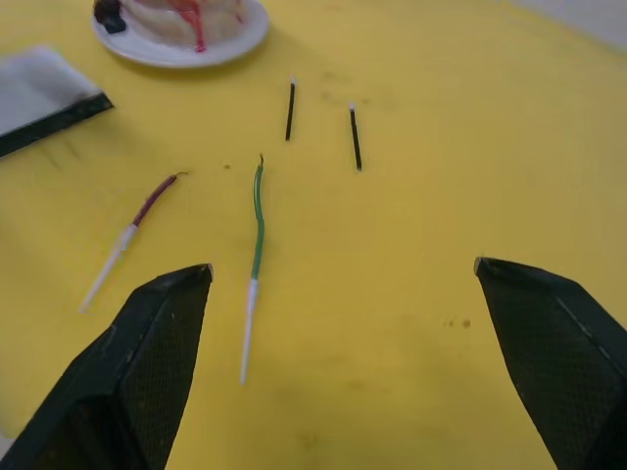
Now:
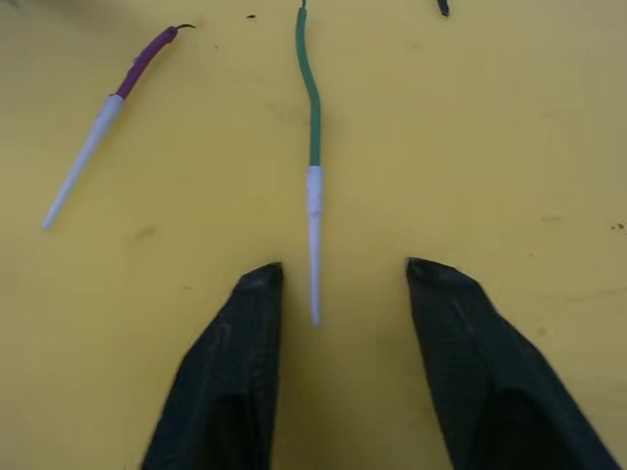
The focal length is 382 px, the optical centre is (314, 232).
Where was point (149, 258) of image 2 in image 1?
hidden
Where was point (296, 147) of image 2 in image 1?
[245, 265]
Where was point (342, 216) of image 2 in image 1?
[269, 314]
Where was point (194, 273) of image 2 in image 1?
hidden
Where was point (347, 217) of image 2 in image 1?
[272, 315]
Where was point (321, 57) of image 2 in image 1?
[271, 199]
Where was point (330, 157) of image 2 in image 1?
[267, 272]
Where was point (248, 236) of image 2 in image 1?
[206, 325]
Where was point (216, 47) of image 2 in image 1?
[200, 190]
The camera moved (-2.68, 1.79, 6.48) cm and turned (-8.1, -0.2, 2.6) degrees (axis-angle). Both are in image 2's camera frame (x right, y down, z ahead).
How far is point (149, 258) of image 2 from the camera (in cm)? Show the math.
In image 1: hidden, so can't triangulate
Depth ≈ 10.3 cm
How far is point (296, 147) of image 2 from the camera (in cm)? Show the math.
In image 1: (245, 265)
Lens distortion: small
Without the rotation = (245, 265) rotated by (8.1, 0.2, -2.6) degrees = (247, 214)
Disparity in y = 214 - 147 = 67 px
Pixels from centre = 214 - 232 = -18 px
Depth = (focal length · move down - pixels from centre · move ahead) / disparity = (382 · 1.79 - (-18) · 6.48) / 67 = (683.78 - (-116.64)) / 67 = 800.42 / 67 = 11.9 cm
